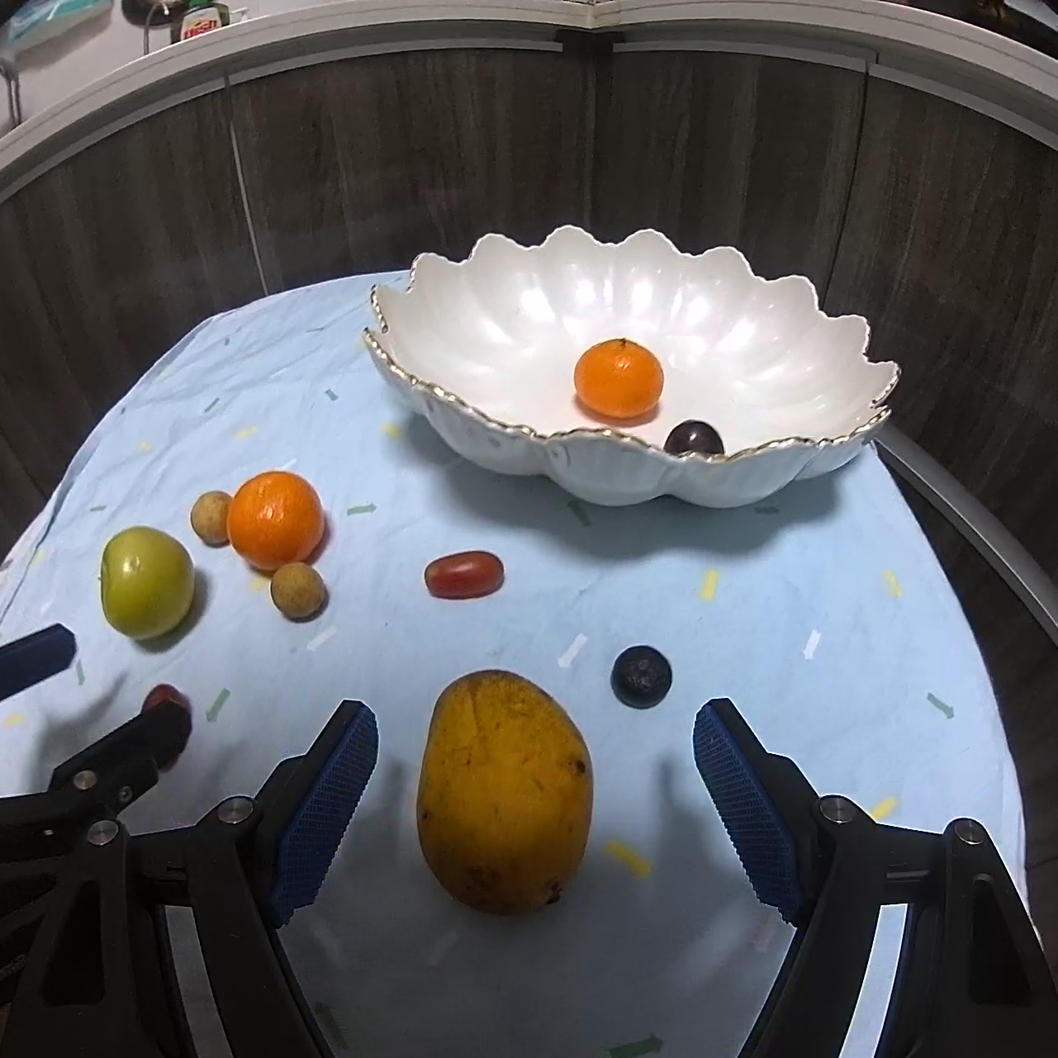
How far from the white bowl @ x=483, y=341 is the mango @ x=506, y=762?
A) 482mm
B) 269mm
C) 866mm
B
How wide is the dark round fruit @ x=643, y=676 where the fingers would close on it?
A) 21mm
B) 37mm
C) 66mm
A
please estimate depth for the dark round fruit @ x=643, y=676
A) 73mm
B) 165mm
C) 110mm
B
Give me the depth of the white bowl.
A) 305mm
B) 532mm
A
